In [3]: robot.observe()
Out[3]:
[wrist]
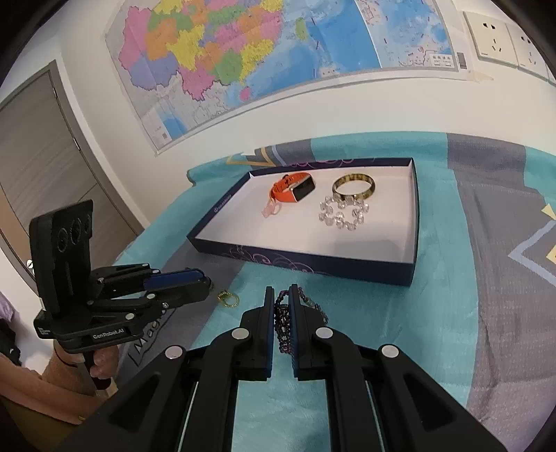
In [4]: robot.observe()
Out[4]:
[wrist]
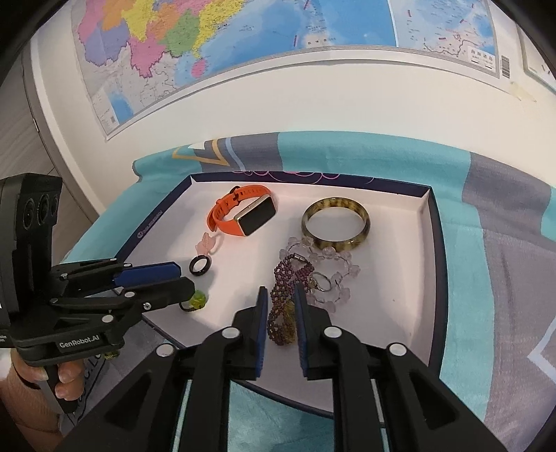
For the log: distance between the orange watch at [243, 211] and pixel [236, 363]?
About 144 mm

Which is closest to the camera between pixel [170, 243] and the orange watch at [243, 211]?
The orange watch at [243, 211]

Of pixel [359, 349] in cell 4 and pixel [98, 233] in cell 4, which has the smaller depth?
Pixel [359, 349] in cell 4

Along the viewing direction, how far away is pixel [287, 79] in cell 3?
About 312 mm

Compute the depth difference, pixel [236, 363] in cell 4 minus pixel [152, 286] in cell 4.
About -54 mm

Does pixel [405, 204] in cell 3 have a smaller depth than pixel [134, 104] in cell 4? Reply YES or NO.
YES

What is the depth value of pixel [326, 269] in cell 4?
About 152 mm

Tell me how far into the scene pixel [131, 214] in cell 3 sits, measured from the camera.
About 1205 mm

